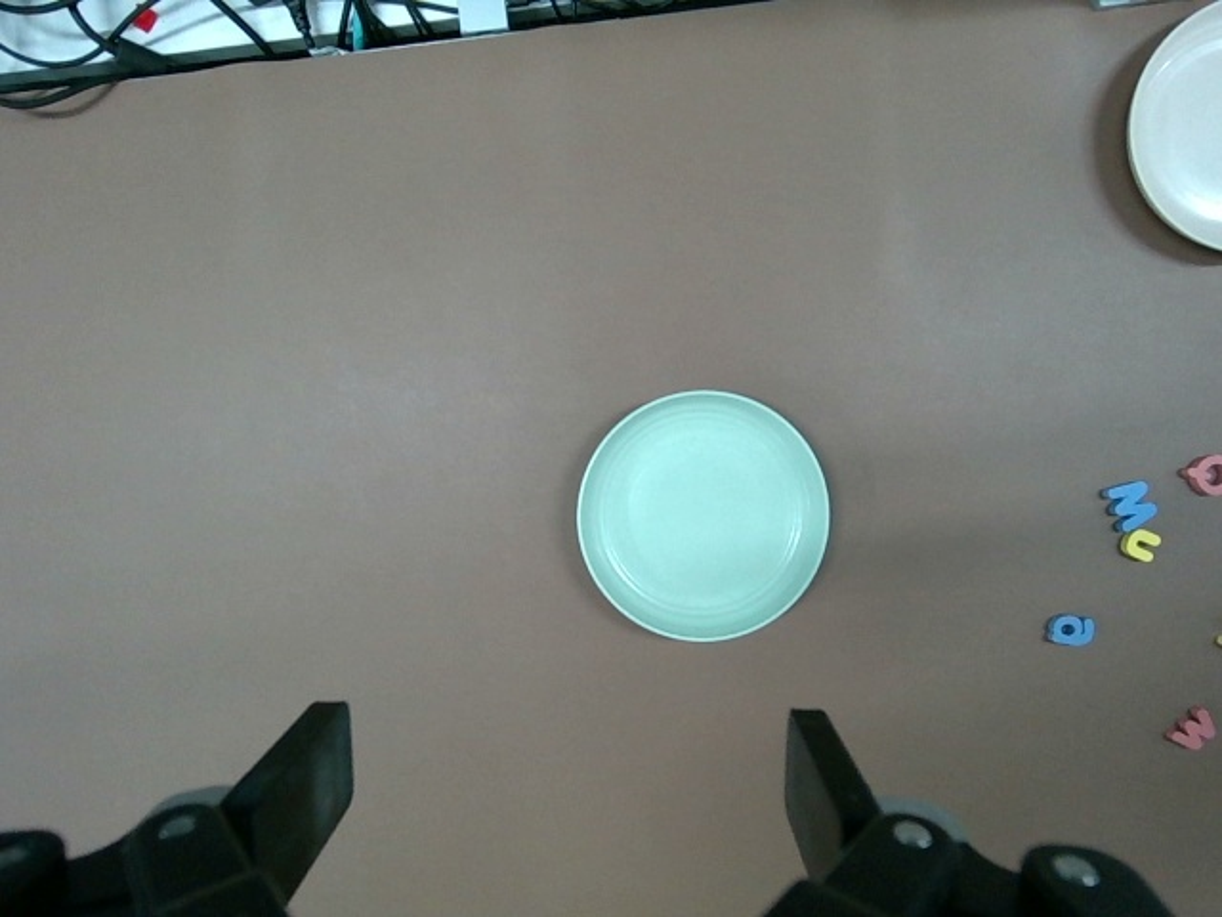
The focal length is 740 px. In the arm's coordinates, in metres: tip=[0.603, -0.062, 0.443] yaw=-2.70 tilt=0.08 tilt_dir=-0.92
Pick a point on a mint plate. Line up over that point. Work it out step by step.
Mint plate: pixel (705, 516)
Where the gripper would land: (614, 536)
Offset right in the image ≈ 0.074 m
Offset up in the image ≈ 0.015 m
Image right, in the arm's axes = (cos(yaw), sin(yaw)) = (cos(-2.70), sin(-2.70)) = (-0.904, -0.427)
Image up, in the arm's axes = (-sin(yaw), cos(yaw)) = (0.427, -0.904)
Move = offset right · image right + offset up · image up = 0.074 · (-0.904, -0.427) + 0.015 · (0.427, -0.904) = (-0.060, -0.045) m
New position = tip + move = (0.603, -0.062) + (-0.060, -0.045) = (0.543, -0.107) m
Length of the move = √((-0.060)² + (-0.045)²) = 0.075 m
Lined up before moving (within 0.02 m)? 0.075 ≥ 0.02, so no
